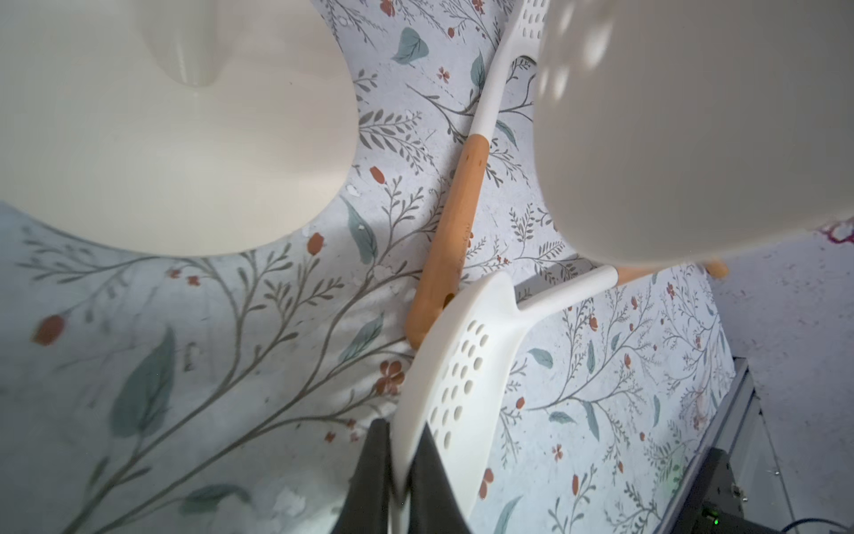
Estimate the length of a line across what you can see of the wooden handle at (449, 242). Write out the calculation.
Real span ≈ 1.8 cm
Edges: (434, 237), (467, 248)
Span in pixels = √((467 − 434)² + (248 − 237)²) = 35 px
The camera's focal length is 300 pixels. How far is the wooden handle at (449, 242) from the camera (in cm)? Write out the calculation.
Depth = focal length × real span / span in pixels = 300 × 1.8 / 35 = 15.4 cm
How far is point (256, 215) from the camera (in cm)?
11.8
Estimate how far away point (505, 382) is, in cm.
16.0
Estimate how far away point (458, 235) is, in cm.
15.4
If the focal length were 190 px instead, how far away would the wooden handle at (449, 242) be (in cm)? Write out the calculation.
Depth = focal length × real span / span in pixels = 190 × 1.8 / 35 = 9.8 cm
